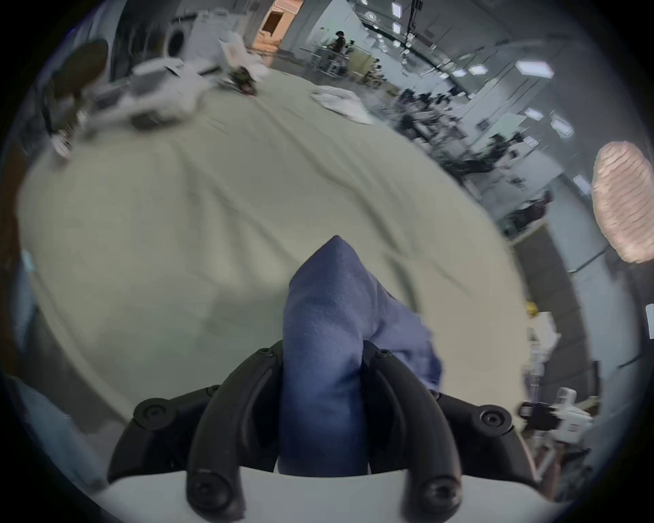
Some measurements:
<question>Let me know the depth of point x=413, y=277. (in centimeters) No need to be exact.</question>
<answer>29 centimeters</answer>
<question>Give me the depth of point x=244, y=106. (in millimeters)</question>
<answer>331 millimeters</answer>
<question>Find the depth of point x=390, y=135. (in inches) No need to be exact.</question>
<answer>26 inches</answer>
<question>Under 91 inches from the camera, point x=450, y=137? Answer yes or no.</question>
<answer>no</answer>
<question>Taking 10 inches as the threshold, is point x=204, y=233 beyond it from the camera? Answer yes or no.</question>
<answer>no</answer>
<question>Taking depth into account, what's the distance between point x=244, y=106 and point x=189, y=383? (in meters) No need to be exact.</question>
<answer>0.53 meters</answer>
